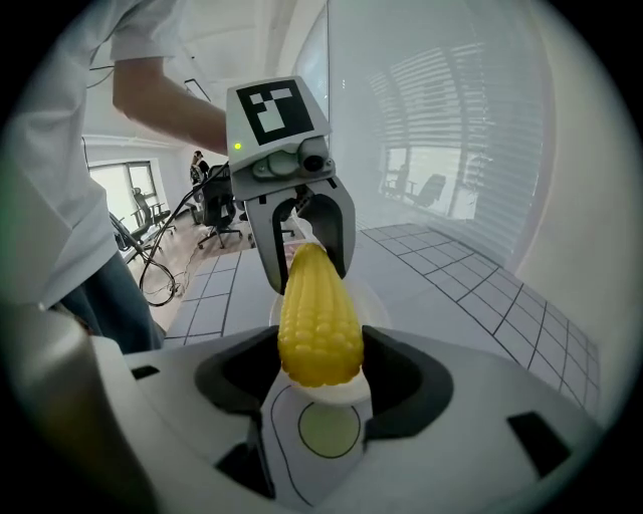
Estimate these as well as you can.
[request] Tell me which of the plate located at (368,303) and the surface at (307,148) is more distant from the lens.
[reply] The plate located at (368,303).
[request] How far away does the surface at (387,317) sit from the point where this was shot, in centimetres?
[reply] 16.2 centimetres.
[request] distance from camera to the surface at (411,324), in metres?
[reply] 0.152 metres.
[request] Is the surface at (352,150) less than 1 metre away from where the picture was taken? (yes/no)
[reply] Yes.
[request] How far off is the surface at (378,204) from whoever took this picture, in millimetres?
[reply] 625 millimetres.
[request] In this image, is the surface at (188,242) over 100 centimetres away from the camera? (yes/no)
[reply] Yes.
